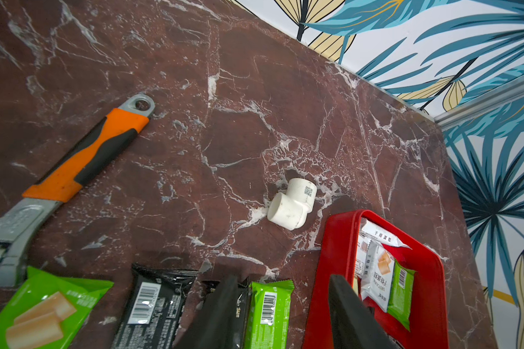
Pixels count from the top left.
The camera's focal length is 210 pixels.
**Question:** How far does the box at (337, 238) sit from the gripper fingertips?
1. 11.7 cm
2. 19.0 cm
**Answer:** 2

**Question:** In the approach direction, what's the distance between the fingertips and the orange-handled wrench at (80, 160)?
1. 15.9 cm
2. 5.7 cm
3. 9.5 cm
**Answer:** 3

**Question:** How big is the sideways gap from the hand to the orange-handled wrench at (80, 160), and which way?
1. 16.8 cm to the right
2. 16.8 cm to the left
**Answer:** 2

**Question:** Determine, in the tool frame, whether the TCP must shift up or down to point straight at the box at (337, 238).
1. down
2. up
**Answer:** 1

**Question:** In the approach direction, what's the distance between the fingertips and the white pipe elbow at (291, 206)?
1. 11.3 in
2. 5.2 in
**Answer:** 2

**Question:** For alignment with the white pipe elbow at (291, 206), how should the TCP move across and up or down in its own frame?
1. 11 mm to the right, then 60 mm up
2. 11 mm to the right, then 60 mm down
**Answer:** 2

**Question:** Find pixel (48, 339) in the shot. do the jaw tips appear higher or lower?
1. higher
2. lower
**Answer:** 1

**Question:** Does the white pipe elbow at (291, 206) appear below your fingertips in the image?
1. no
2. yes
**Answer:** 1

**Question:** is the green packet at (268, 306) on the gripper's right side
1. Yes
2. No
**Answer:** 2

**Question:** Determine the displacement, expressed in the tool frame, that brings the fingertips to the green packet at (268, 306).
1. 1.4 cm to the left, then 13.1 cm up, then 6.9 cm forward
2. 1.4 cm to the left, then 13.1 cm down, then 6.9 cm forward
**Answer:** 2

